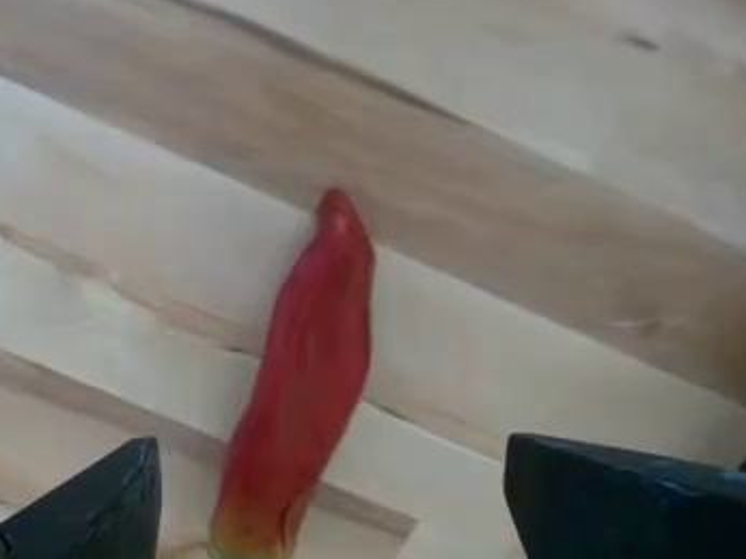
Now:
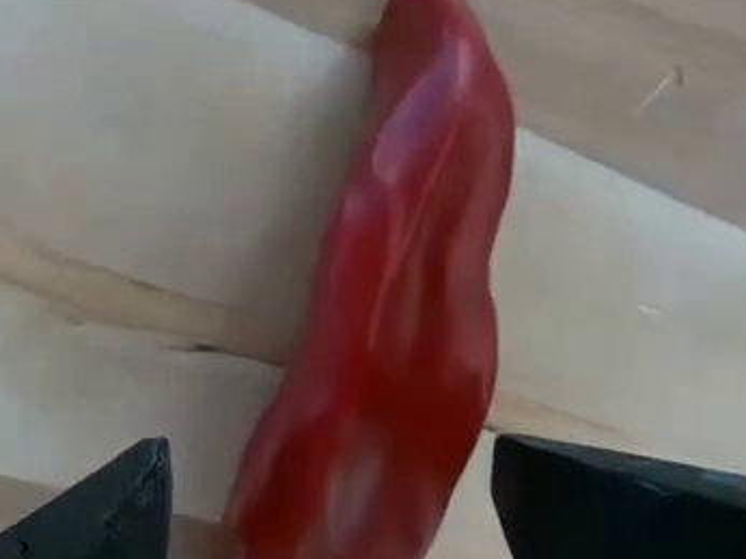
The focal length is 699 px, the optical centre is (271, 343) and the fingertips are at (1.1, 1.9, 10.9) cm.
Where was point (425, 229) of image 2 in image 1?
[324, 300]
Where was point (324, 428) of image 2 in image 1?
[273, 397]
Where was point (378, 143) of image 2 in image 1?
[305, 261]
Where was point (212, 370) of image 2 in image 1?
[239, 361]
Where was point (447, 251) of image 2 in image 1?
[335, 315]
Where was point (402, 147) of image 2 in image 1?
[314, 264]
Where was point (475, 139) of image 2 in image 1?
[348, 263]
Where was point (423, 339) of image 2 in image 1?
[323, 358]
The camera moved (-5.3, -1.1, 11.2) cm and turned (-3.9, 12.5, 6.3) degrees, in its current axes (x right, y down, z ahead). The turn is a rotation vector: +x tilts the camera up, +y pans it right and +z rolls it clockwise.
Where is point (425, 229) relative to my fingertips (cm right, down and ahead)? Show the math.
Match in image 1: (324, 300)
Lens distortion: small
With the camera's turn undone = (324, 300) rotated by (3.9, -12.5, -6.3) degrees = (163, 254)
Shift in x = 163 − 425 = -262 px
Pixels from centre = 163 − 271 = -108 px
Depth = (focal length × move right − pixels from centre × move ahead) / shift = (699 × (-5.3) − (-108) × 11.2) / (-262) = (-3704.7 − (-1209.6)) / (-262) = -2495.1 / (-262) = 9.5 cm
Right of the camera = (x − centre x) × depth / focal length = (425 − 271) × 9.5 / 699 = 2.1 cm
Down from the camera = (y − centre y) × depth / focal length = (229 − 343) × 9.5 / 699 = -1.5 cm
From the fingertips = (right, down, depth) − fingertips = (2.1, -1.5, 9.5) − (1.1, 1.9, 10.9) = (1.0, -3.4, -1.4) cm
Between the fingers? no
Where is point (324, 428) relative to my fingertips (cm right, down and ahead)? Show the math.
Match in image 1: (273, 397)
Lens distortion: small
With the camera's turn undone = (273, 397) rotated by (3.9, -12.5, -6.3) degrees = (122, 358)
Shift in x = 122 − 324 = -202 px
Pixels from centre = 122 − 271 = -149 px
Depth = (focal length × move right − pixels from centre × move ahead) / shift = (699 × (-5.3) − (-149) × 11.2) / (-202) = (-3704.7 − (-1668.8)) / (-202) = -2035.9 / (-202) = 10.1 cm
Right of the camera = (x − centre x) × depth / focal length = (324 − 271) × 10.1 / 699 = 0.8 cm
Down from the camera = (y − centre y) × depth / focal length = (428 − 343) × 10.1 / 699 = 1.2 cm
From the fingertips = (right, down, depth) − fingertips = (0.8, 1.2, 10.1) − (1.1, 1.9, 10.9) = (-0.3, -0.7, -0.8) cm
Between the fingers? yes
